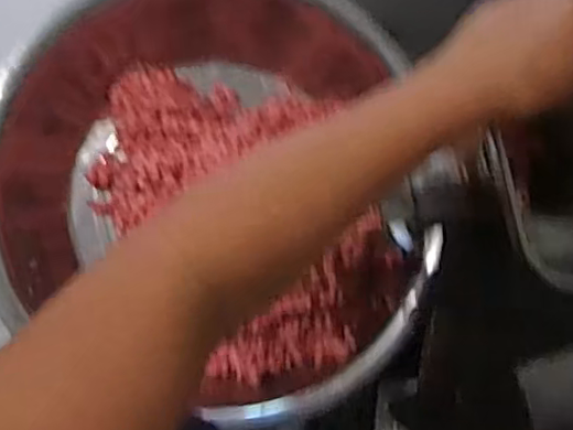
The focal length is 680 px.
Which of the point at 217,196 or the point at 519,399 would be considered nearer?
the point at 217,196

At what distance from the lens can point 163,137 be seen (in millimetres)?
949

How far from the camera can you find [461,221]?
738 millimetres

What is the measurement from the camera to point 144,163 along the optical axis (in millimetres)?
938

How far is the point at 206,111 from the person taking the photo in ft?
3.247

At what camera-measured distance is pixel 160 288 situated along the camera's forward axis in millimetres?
305

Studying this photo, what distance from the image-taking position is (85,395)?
0.255 meters

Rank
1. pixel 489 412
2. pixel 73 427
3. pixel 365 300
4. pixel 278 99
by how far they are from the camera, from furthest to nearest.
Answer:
pixel 278 99, pixel 365 300, pixel 489 412, pixel 73 427

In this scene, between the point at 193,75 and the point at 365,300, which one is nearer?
the point at 365,300

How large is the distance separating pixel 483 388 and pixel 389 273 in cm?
20.7

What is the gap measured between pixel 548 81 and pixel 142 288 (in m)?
0.275

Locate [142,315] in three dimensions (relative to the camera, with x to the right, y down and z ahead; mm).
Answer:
(-62, 44, 292)

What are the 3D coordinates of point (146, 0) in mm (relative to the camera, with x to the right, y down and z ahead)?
(-216, -328, 1049)

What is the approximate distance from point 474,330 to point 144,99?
21.11 inches

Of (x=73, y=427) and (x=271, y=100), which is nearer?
(x=73, y=427)

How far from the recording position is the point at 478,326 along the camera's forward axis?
73.5 centimetres

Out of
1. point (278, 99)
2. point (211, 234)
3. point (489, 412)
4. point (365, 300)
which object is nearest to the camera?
point (211, 234)

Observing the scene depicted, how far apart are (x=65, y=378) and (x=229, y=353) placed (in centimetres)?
69.6

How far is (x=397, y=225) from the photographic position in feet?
1.950

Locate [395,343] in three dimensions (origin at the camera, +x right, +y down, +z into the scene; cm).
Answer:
(13.8, 16.5, 88.1)

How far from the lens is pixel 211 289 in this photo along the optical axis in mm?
329

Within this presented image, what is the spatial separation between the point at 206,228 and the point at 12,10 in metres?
1.364

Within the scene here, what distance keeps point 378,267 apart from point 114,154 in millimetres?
408
